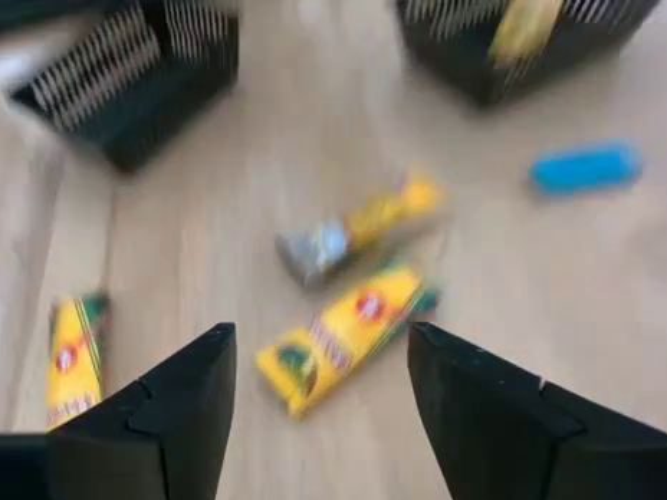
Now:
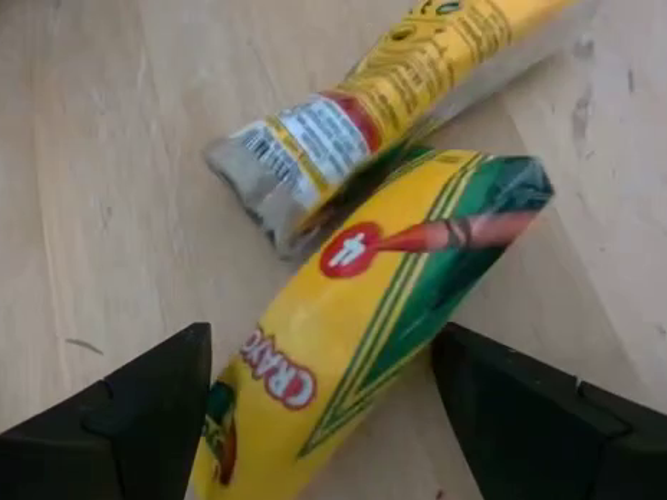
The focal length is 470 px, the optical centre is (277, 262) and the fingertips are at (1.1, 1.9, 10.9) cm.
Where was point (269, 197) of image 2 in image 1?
[305, 262]
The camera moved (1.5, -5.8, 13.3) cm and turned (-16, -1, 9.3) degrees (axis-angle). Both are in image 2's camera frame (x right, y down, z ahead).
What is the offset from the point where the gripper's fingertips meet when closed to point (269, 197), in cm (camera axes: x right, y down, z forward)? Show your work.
In image 1: (305, 262)
Lens distortion: small
Without the rotation = (305, 262) rotated by (16, 1, -9.3) degrees = (303, 122)
Parallax in y = 122 - 197 = -75 px
Pixels from centre = 122 - 262 = -140 px
Depth = (focal length · move down - pixels from centre · move ahead) / parallax = (470 · (-5.8) - (-140) · 13.3) / (-75) = (-2726 - (-1862)) / (-75) = -864 / (-75) = 11.5 cm
Right of the camera = (x - centre x) · depth / focal length = (269 - 277) · 11.5 / 470 = -0.2 cm
Down from the camera = (y - centre y) · depth / focal length = (197 - 262) · 11.5 / 470 = -1.6 cm
Offset = (right, down, depth) - fingertips = (-0.2, -1.6, 11.5) - (1.1, 1.9, 10.9) = (-1.3, -3.5, 0.6) cm
Between the fingers? no
